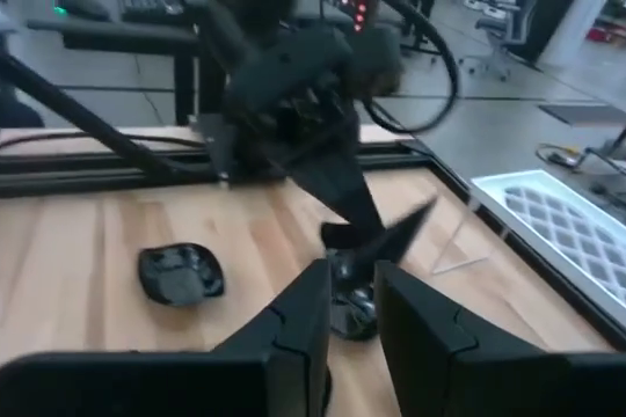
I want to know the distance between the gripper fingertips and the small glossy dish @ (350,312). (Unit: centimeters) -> 32 cm
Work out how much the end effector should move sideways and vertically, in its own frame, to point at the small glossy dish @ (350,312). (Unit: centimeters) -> 3 cm right; 19 cm down
